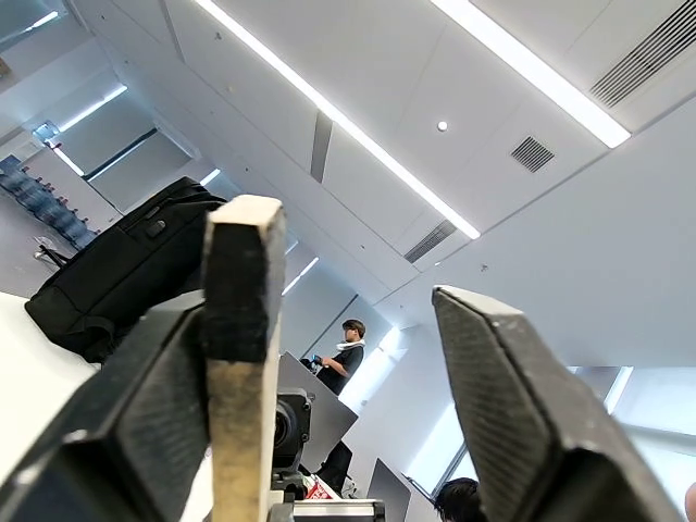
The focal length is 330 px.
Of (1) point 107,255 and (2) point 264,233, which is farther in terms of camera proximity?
(1) point 107,255

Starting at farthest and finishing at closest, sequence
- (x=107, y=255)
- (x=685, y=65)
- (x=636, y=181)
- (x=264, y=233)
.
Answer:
(x=636, y=181) → (x=685, y=65) → (x=107, y=255) → (x=264, y=233)

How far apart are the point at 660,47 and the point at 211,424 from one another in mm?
1961

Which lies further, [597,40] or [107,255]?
[597,40]

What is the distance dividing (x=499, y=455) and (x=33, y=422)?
0.564m

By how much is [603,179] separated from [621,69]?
58.1 centimetres

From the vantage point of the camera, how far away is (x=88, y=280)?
64.7 centimetres

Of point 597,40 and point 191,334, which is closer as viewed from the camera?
point 191,334

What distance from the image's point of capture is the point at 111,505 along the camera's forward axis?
0.167ft

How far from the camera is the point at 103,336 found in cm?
65.7

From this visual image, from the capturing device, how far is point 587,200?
1.917 meters

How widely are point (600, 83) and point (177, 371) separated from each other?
2029mm

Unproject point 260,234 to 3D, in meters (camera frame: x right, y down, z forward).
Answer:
(-0.016, -0.008, 0.062)

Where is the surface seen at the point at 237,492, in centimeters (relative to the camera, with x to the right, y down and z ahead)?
(-2.7, 5.3, 8.2)

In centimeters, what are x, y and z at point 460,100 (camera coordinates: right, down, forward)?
(66.6, -105.4, 195.7)

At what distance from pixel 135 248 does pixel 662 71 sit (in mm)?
1986

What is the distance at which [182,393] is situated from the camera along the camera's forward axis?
0.209 feet

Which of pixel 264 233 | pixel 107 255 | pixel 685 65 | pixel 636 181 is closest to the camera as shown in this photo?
pixel 264 233

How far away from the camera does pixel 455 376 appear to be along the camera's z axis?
0.274 feet

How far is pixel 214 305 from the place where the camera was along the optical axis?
6.7 centimetres

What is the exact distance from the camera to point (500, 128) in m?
1.935

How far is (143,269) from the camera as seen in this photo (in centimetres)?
66.4

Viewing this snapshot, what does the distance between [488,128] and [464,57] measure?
16.45 inches
